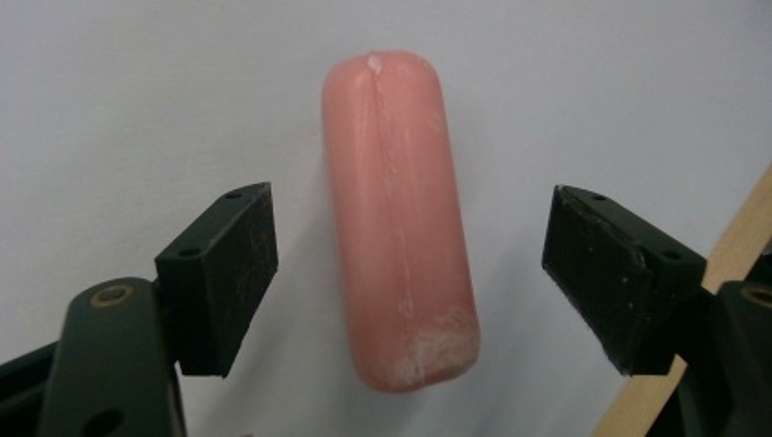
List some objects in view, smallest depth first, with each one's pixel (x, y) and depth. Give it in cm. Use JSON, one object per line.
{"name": "pink sausage", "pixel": [412, 319], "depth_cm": 8.3}
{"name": "wooden strip", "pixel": [643, 397], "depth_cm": 14.3}

